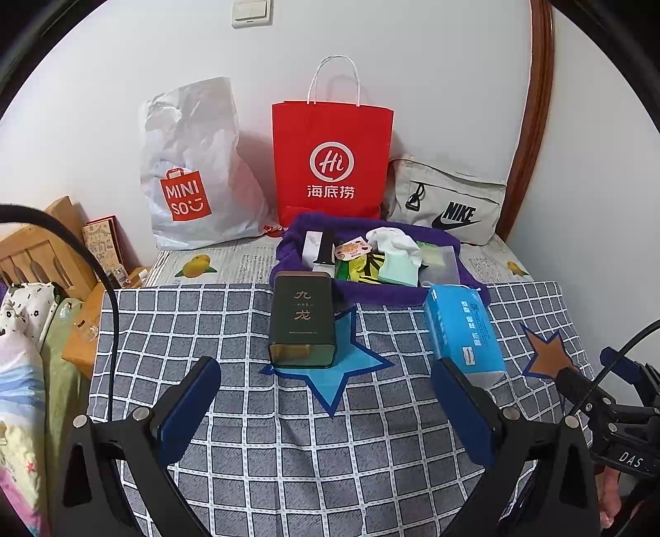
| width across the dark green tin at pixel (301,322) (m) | 0.08 |
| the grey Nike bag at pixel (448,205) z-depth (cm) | 51 |
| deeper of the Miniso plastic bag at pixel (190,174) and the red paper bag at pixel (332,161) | red paper bag |
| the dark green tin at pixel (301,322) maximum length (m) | 0.13 |
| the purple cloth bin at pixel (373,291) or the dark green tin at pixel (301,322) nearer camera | dark green tin |
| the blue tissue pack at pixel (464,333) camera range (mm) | 301 |
